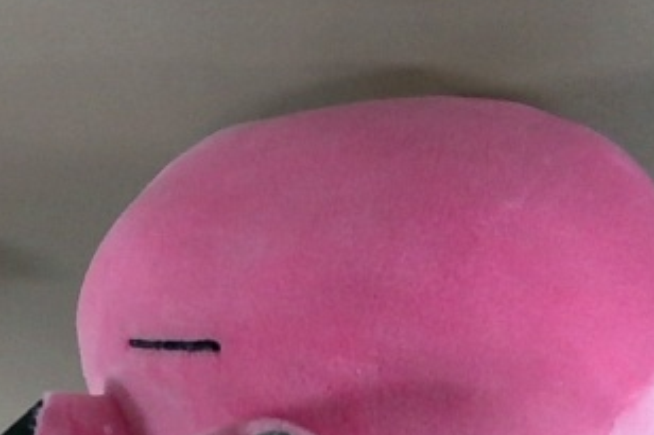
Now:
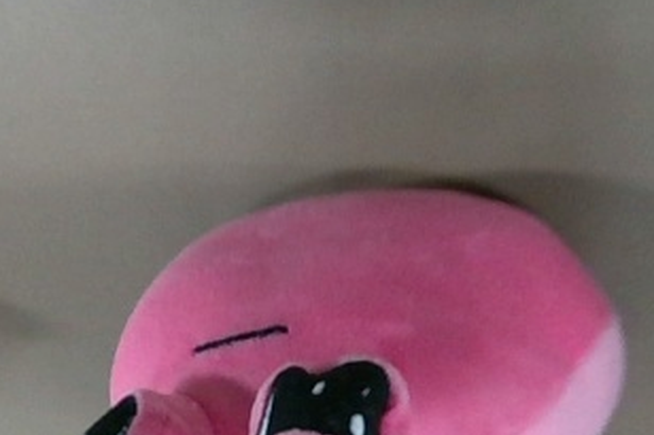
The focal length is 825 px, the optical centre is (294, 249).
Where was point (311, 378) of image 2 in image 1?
moved
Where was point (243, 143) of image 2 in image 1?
[268, 58]
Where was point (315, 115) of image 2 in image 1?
[350, 27]
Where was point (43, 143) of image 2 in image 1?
[41, 61]
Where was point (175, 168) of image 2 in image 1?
[190, 87]
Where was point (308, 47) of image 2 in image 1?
out of view
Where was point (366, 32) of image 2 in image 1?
out of view
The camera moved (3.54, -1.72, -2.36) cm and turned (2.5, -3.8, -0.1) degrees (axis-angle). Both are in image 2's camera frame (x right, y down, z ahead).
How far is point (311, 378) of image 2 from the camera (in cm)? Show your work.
Match in image 1: it moved, so can't triangulate
Depth: about 21.4 cm
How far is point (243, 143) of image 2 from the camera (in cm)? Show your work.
Match in image 1: (268, 58)
Lens distortion: small
Without the rotation = (268, 58) rotated by (-2.5, 3.8, 0.1) degrees = (323, 96)
Shift in x = 323 - 243 = 80 px
Pixels from centre = 323 - 294 = 29 px
Depth = (focal length * move right - pixels from centre * move ahead) / shift = (825 * 3.54 - 29 * (-2.36)) / 80 = (2920.5 - (-68.44)) / 80 = 2988.94 / 80 = 37.4 cm
